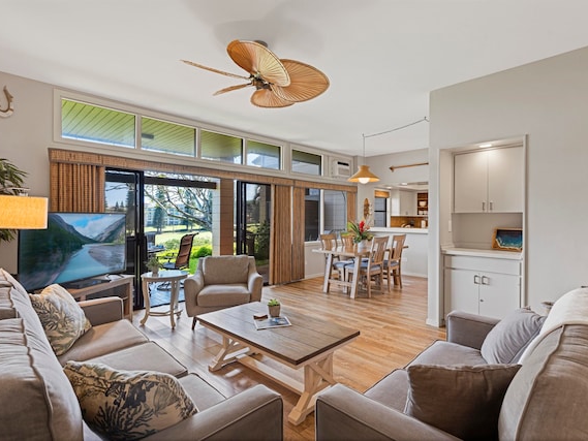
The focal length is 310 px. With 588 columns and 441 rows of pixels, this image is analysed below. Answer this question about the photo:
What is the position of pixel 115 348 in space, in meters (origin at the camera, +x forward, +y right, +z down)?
(2.01, -1.11, 0.80)

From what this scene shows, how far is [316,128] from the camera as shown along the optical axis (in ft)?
17.4

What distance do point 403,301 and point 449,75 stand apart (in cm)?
316

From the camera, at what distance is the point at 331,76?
335 cm

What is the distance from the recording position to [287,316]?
2632mm

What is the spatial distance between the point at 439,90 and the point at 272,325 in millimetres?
3231

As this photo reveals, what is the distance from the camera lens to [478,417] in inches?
39.6

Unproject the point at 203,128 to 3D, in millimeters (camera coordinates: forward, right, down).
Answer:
(4981, -1412, -1441)

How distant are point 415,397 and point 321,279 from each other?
5.58 metres

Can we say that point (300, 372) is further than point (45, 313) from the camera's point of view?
Yes

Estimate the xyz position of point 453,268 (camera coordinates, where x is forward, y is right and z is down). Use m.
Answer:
(3.61, 1.88, 0.56)

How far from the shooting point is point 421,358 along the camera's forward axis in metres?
1.79

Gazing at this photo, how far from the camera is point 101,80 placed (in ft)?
11.5

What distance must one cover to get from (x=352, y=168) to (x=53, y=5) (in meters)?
6.19

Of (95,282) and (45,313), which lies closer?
(45,313)

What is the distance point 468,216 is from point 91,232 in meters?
4.55

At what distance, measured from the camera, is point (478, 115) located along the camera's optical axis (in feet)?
11.0

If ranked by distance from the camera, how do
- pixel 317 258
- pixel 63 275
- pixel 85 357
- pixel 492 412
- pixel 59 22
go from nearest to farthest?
pixel 492 412, pixel 85 357, pixel 59 22, pixel 63 275, pixel 317 258

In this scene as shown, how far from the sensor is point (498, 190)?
355 cm

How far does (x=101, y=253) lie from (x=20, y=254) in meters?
0.74

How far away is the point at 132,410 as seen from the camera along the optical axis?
1.01 m

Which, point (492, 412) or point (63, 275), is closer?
point (492, 412)

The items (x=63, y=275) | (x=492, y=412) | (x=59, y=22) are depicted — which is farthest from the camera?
(x=63, y=275)
